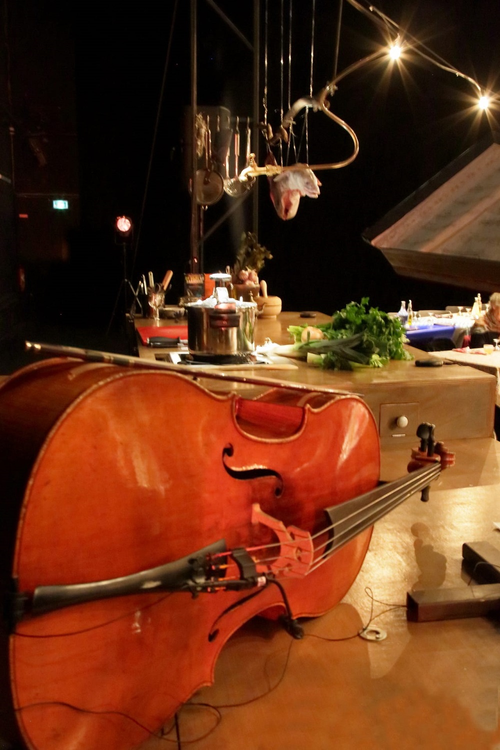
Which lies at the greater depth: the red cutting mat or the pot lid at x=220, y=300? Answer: red cutting mat
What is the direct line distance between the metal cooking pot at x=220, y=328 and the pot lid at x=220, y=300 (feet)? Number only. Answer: 0.5
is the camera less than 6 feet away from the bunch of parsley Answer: No
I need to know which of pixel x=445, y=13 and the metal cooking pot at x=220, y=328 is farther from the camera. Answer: pixel x=445, y=13
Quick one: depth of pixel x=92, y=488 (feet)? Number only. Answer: 6.3
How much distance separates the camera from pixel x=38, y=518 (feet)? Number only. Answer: 6.2
